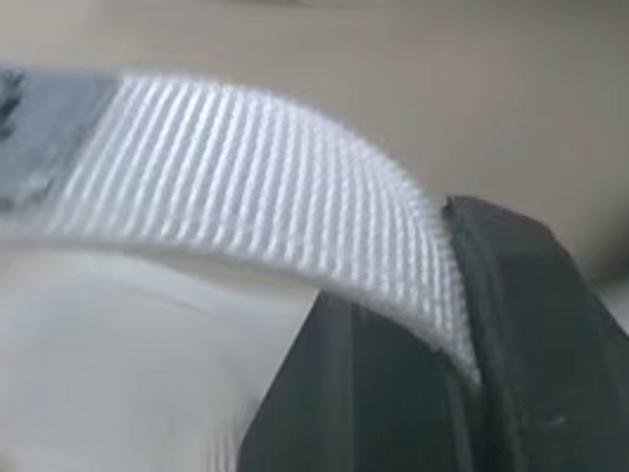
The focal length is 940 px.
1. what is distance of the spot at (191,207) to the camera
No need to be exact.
Approx. 7 cm.
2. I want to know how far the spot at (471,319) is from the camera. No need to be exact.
Approx. 7 cm.
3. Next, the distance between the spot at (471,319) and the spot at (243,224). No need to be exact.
Approx. 2 cm.
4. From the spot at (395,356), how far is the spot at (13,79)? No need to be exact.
Approx. 3 cm.
